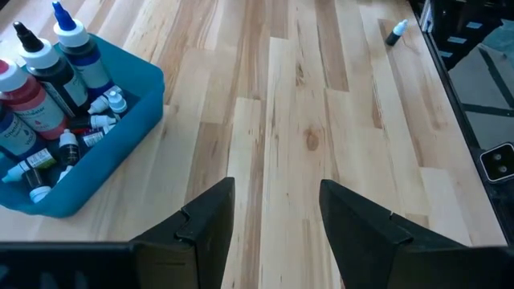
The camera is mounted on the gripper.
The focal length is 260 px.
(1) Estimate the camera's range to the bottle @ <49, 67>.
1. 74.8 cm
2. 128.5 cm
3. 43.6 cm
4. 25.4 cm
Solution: 4
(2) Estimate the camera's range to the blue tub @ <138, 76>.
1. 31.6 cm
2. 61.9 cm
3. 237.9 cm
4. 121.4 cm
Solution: 1
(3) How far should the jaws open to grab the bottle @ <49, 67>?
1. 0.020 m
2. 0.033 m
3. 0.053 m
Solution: 2
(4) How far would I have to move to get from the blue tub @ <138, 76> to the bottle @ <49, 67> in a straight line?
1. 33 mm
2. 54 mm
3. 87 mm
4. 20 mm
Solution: 3
